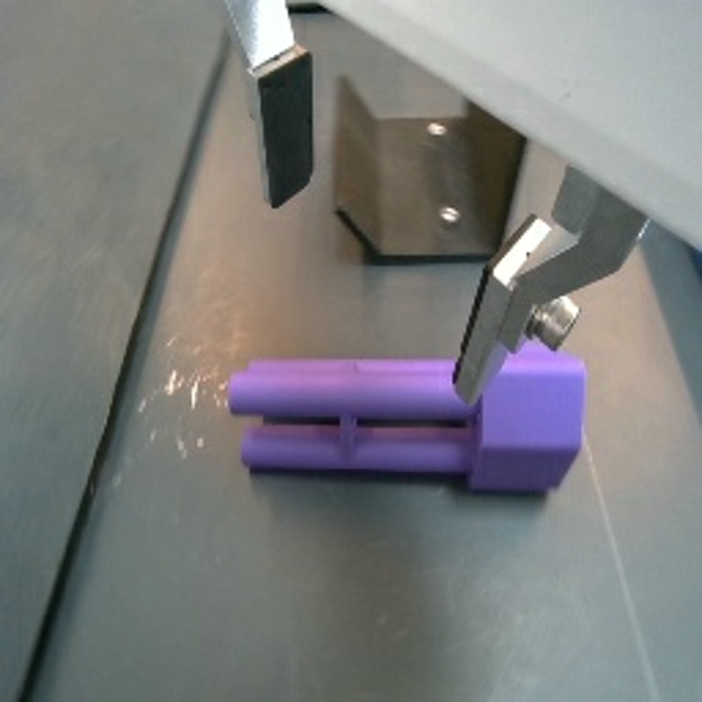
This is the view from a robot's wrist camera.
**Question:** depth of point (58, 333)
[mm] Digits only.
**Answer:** 221

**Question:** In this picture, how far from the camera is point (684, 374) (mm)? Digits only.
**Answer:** 233

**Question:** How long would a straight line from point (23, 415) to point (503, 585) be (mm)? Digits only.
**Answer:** 226

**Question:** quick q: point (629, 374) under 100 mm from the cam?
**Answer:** no

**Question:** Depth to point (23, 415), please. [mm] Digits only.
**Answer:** 198

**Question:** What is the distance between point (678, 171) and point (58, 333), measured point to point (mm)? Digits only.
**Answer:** 254

